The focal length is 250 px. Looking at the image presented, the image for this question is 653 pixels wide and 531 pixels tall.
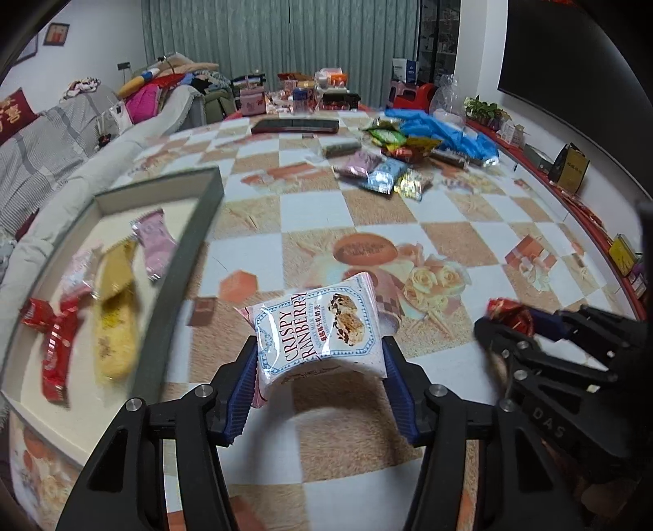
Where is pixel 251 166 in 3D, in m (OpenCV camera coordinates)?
(-0.092, -0.151, 0.302)

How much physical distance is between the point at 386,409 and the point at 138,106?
2013 mm

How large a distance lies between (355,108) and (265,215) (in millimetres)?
958

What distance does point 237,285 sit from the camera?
0.581 feet

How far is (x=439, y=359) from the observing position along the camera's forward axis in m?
0.140

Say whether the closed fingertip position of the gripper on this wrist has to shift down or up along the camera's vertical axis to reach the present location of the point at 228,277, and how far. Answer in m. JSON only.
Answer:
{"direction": "up", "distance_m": 0.036}

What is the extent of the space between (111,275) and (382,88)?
3464 millimetres

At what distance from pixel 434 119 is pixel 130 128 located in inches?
69.16

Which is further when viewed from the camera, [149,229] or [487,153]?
[487,153]

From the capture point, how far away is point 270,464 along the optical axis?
102 millimetres

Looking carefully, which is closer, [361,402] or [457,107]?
[361,402]

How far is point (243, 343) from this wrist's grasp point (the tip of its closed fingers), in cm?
5.1

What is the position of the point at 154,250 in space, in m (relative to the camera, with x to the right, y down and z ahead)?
(-0.141, -0.025, 0.178)

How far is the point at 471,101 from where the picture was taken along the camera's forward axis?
1.540 meters

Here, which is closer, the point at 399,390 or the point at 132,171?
the point at 399,390

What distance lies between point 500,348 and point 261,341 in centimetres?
13.6

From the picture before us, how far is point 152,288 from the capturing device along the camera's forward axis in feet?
0.555

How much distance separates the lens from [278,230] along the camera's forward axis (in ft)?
0.707

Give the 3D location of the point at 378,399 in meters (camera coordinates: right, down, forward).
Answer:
(0.033, 0.067, 0.126)

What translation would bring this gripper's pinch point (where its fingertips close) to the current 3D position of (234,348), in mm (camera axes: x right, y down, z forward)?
(-53, 8, 15)

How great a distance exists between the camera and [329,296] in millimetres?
116

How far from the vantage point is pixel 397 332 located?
15.4 cm

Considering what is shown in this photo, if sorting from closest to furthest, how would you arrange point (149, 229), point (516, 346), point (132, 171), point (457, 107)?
point (516, 346)
point (149, 229)
point (132, 171)
point (457, 107)

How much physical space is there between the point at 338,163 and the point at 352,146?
4.8cm

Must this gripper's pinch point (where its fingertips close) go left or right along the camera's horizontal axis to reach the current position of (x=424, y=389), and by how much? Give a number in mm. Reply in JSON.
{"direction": "right", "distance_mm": 37}

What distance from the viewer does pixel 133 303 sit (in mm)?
152

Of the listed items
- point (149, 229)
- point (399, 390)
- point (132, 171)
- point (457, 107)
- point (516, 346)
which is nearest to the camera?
point (399, 390)
